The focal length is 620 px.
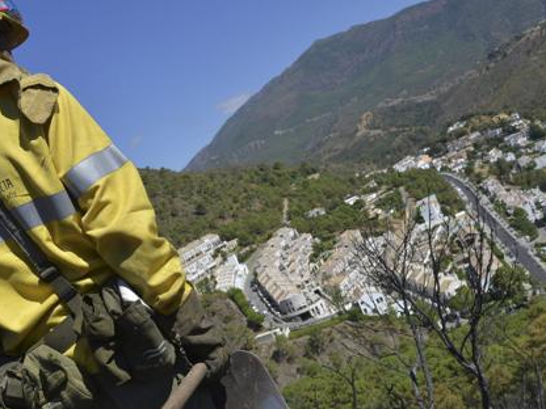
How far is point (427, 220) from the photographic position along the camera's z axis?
423 centimetres

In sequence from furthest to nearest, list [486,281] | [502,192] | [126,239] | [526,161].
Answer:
[526,161] → [502,192] → [486,281] → [126,239]

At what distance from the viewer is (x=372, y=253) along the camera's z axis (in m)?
4.32

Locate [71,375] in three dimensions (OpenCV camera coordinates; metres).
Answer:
(-0.51, 0.44, 1.57)

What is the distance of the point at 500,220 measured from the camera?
55.4m

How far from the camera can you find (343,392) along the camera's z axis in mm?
20335

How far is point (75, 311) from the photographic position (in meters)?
1.61

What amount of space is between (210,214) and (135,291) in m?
68.6

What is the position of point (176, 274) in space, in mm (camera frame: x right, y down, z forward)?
(-253, 184, 1626)

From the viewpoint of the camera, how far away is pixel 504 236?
165 ft

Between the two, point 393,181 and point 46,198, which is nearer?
point 46,198

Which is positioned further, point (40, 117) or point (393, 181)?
point (393, 181)

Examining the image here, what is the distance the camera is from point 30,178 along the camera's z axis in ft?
5.12

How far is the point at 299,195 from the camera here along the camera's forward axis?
74372mm

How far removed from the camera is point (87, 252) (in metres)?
1.64

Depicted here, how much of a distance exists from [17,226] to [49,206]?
99 millimetres

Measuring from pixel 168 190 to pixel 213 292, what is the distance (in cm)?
3005

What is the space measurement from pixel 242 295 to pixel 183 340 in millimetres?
42504

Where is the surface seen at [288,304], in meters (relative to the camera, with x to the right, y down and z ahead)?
(1.03, 6.90, 42.85)

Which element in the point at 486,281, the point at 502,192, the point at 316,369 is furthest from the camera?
the point at 502,192

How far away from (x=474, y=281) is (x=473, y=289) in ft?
0.20

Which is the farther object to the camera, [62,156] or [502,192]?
[502,192]

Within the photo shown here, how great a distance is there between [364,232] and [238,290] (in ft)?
133
